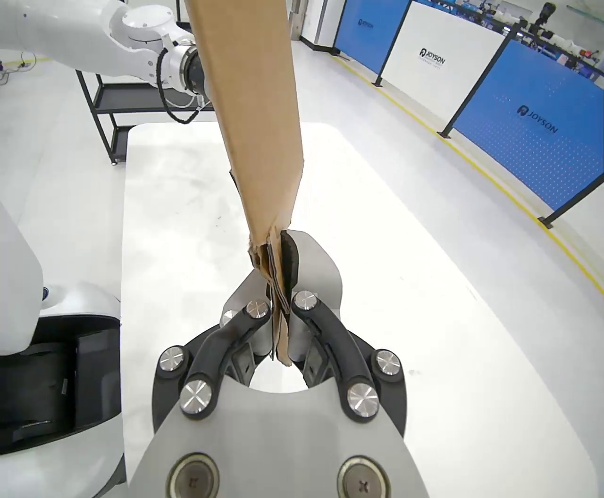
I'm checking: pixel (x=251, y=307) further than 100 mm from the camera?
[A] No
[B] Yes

A

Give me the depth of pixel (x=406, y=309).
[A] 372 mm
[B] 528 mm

A

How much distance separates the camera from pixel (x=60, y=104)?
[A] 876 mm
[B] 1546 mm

B

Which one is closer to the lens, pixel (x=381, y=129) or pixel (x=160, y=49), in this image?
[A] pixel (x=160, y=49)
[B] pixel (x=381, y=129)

A

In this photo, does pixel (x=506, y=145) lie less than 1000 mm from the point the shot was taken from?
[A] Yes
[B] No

B

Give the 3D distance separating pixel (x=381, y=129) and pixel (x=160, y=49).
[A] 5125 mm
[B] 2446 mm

B

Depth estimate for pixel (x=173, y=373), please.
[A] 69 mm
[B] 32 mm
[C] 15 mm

A

